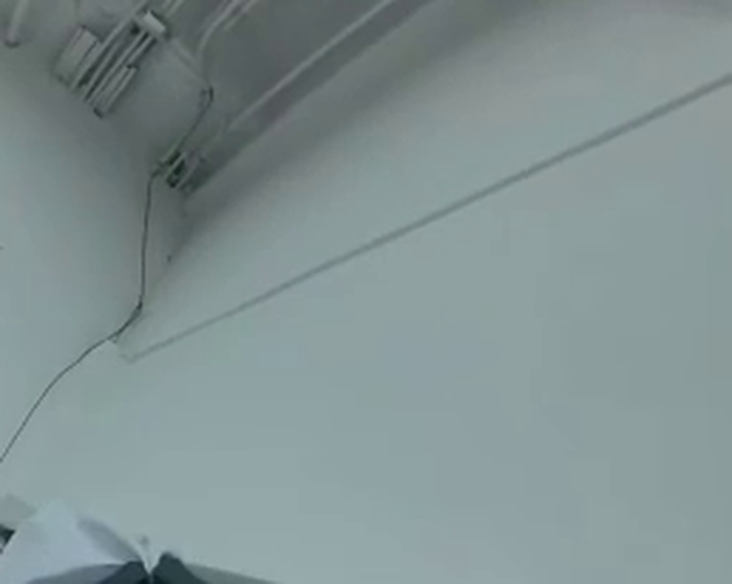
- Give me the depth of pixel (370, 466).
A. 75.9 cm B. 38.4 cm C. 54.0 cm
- B
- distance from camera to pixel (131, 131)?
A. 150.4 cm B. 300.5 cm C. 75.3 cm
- A
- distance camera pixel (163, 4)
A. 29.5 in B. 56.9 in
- B
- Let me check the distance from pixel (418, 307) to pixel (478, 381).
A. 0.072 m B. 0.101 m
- B
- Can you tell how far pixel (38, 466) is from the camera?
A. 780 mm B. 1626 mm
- A
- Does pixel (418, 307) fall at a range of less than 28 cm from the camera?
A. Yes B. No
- B
